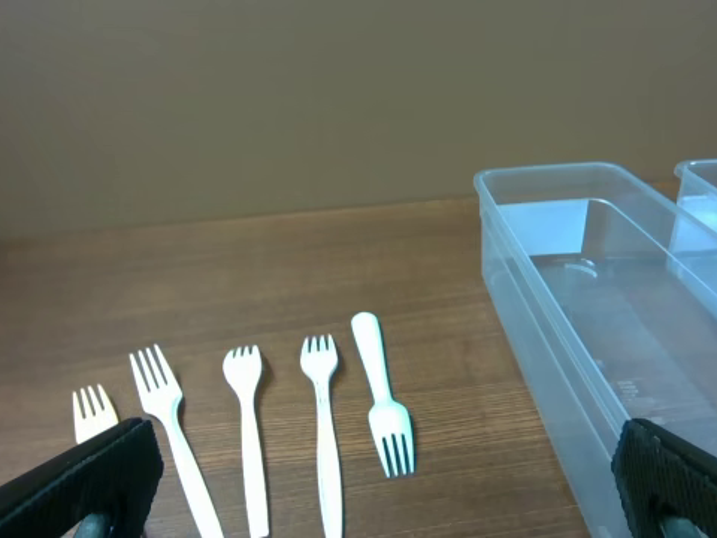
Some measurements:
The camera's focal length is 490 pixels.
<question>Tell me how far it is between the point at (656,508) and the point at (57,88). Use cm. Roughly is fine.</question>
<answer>65 cm</answer>
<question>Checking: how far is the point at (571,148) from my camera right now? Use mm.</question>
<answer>603 mm</answer>
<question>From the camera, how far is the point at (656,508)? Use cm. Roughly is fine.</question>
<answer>8 cm</answer>
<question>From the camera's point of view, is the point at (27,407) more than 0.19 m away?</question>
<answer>yes</answer>
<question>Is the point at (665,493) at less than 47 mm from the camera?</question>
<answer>no</answer>
